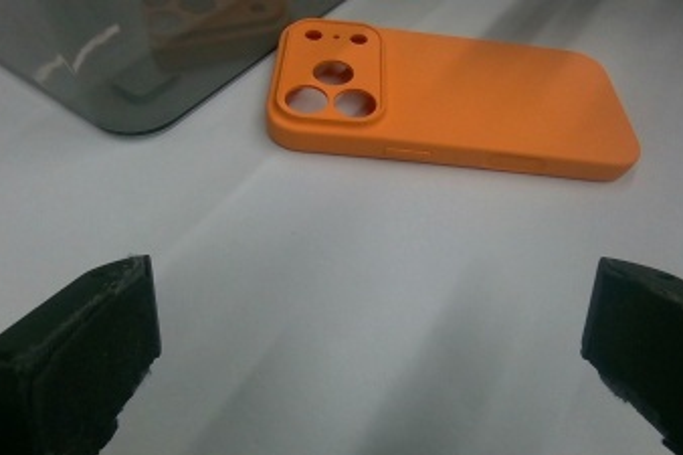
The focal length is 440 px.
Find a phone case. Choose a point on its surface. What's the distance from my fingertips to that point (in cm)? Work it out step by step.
Where the fingertips would meet: pixel (368, 271), depth ≈ 11.4 cm
Phone case: pixel (386, 94), depth ≈ 18.5 cm
Ahead = object depth - fingertip depth = 18.5 - 11.4 = 7.1 cm
Right of the fingertips ≈ 1.4 cm
Down from the fingertips ≈ -7.0 cm
Distance = sqrt(ahead^2 + right^2 + down^2) = sqrt(7.1^2 + 1.4^2 + (-7.0)^2) = 10.1 cm
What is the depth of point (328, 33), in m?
0.20
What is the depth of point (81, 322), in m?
0.06
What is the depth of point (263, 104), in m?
0.19
